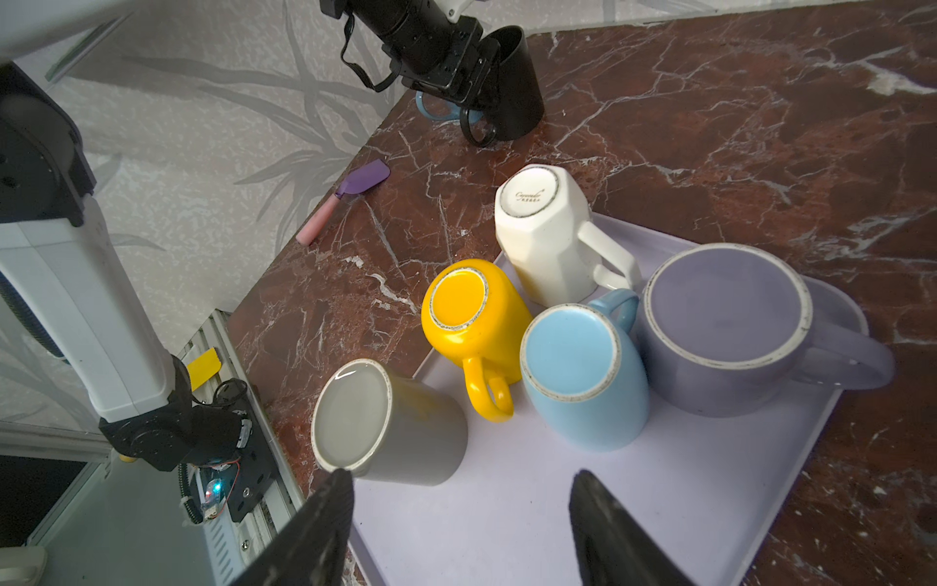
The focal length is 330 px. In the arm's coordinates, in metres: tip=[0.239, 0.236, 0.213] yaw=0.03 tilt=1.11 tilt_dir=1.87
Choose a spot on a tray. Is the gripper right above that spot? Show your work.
Tray: pixel (684, 482)
Going straight down, the gripper lands at: (579, 506)
Error right in the image ≈ 0.072 m
Error up in the image ≈ 0.011 m
Image right, in the arm's axes = (cos(yaw), sin(yaw)) = (cos(0.03), sin(0.03)) = (1.000, 0.030)
Image up, in the arm's axes = (-sin(yaw), cos(yaw)) = (-0.030, 1.000)
Move = error right × image right + error up × image up = 0.072 × (1.000, 0.030) + 0.011 × (-0.030, 1.000) = (0.072, 0.013) m
Target = tip + move = (0.239, 0.236) + (0.072, 0.013) = (0.311, 0.249) m
Length of the move = √(0.072² + 0.013²) = 0.073 m
Lined up (within 0.02 m)? 0.073 ≥ 0.02, so no
